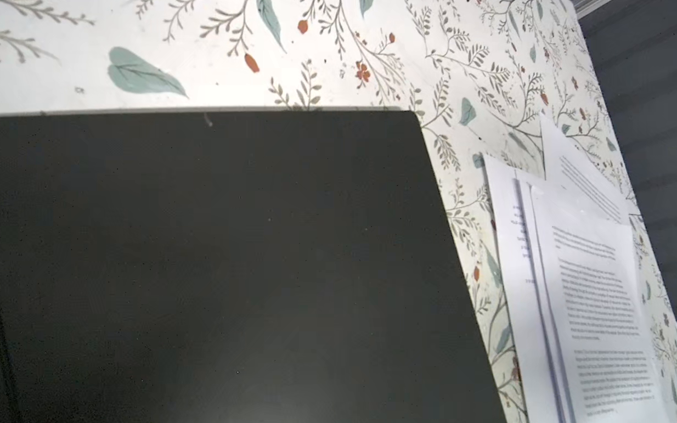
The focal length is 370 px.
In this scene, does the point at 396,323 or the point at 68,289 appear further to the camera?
the point at 396,323

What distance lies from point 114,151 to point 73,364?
0.234ft

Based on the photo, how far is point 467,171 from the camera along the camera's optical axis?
30.3 centimetres

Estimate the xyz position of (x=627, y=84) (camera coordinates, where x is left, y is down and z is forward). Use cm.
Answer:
(-41.3, -17.1, 65.9)

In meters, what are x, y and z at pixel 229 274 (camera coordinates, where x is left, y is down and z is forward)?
(0.045, 0.024, 0.145)

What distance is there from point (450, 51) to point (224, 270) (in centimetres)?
27.4

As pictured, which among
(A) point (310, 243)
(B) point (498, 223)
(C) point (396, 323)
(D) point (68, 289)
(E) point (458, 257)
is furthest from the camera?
(B) point (498, 223)

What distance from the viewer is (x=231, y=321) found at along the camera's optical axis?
0.461 feet

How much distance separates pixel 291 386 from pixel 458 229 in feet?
0.550

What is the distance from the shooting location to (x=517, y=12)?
1.528 ft

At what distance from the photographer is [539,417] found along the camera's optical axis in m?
0.277

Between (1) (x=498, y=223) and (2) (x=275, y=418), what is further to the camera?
(1) (x=498, y=223)

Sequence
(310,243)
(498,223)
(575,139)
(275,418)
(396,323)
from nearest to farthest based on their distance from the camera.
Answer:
1. (275,418)
2. (310,243)
3. (396,323)
4. (498,223)
5. (575,139)

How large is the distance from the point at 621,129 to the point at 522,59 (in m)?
0.321

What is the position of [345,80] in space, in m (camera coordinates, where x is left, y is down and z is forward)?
(-0.002, -0.073, 0.233)

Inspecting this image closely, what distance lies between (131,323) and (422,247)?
174 millimetres

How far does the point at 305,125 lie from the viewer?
20.0 cm

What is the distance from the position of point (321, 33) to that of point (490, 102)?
19.3cm

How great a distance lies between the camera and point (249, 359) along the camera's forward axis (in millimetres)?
141

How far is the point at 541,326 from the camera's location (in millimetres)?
314

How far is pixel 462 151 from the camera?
30.7 centimetres

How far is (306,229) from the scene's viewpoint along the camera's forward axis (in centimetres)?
18.0

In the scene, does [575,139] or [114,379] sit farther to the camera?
[575,139]
